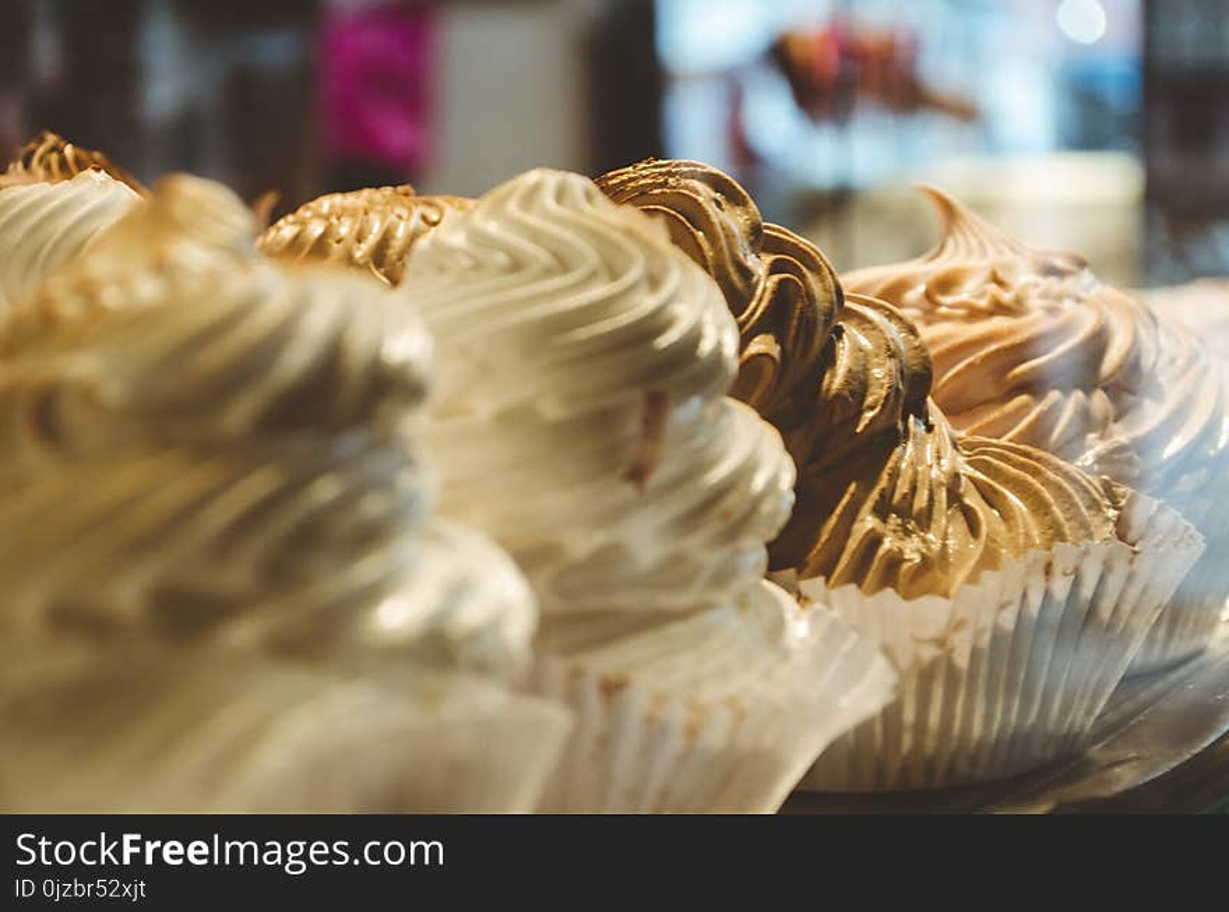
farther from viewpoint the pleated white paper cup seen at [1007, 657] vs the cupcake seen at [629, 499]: the pleated white paper cup
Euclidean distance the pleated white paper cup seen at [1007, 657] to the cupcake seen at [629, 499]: 0.107 meters
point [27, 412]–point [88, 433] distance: 0.008 meters
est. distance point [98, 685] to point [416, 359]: 0.054 meters
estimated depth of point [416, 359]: 0.282 meters
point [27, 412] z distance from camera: 0.270 meters
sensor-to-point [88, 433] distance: 0.269 meters
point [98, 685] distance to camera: 0.269 meters
